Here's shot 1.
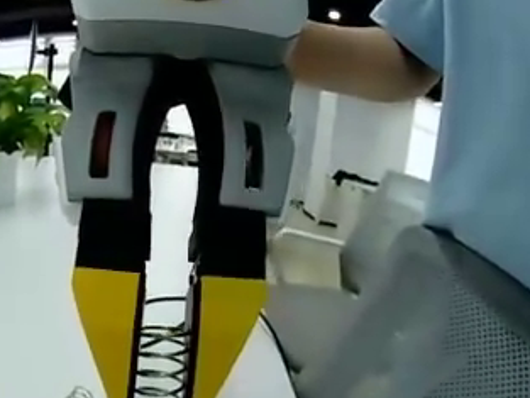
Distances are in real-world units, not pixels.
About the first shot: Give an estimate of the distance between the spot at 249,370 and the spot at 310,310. roughly 81.5 cm
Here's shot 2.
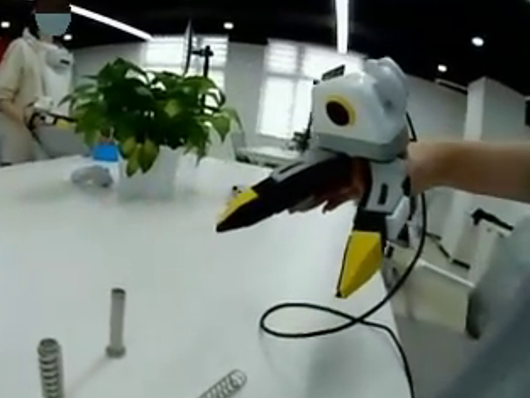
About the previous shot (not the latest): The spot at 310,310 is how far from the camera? roughly 105.7 cm
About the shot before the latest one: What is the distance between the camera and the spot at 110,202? roughly 10.1 cm
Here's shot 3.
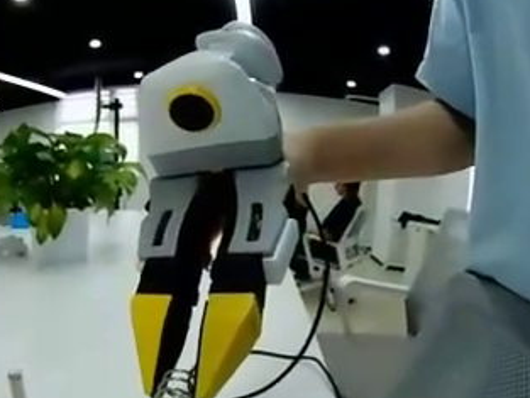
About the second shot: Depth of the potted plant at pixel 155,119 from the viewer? roughly 72.4 cm
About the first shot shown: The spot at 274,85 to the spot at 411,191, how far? roughly 112.1 cm
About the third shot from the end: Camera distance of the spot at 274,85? roughly 13.5 cm
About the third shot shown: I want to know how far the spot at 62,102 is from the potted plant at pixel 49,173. roughly 552.3 cm
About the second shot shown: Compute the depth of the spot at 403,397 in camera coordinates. roughly 28.0 cm
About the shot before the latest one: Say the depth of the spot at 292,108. roughly 547.2 cm
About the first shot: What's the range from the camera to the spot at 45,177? roughly 105.4 cm
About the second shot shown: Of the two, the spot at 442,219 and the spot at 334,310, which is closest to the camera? the spot at 334,310
